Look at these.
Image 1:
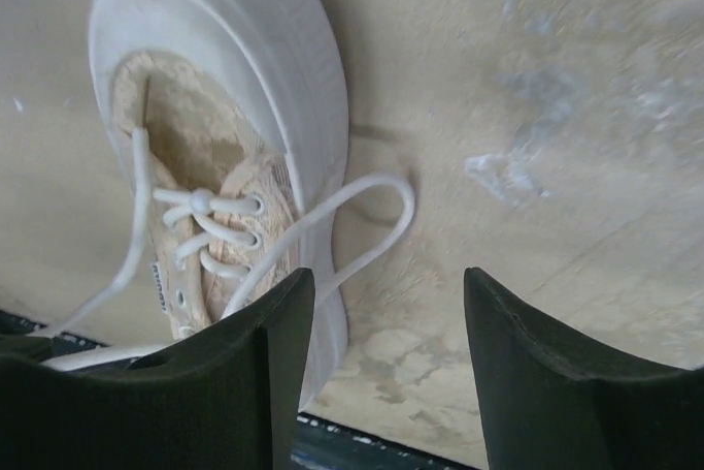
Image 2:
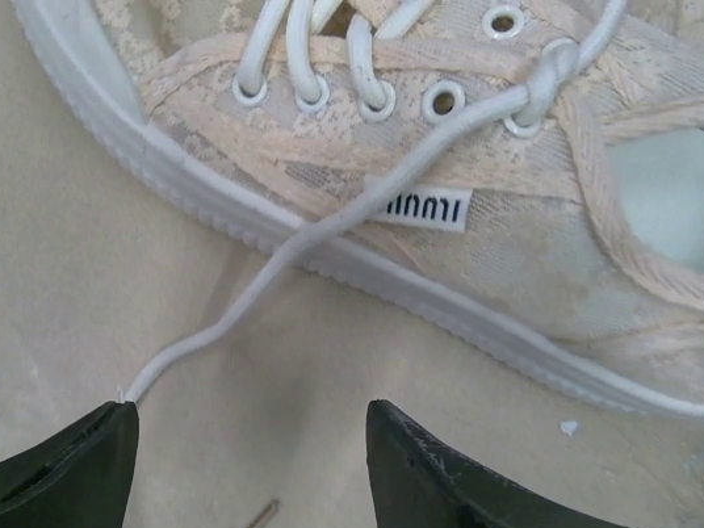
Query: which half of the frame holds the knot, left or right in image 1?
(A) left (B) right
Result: A
